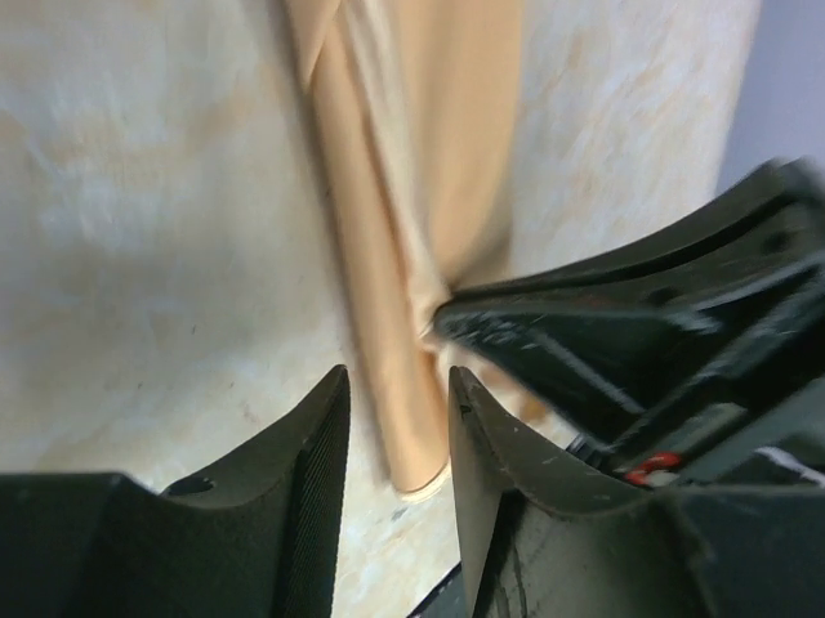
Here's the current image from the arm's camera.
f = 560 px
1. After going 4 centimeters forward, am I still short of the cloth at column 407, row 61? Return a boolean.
True
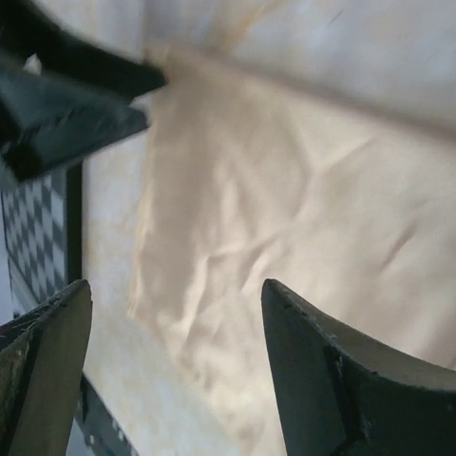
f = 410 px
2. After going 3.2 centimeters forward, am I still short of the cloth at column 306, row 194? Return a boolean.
True
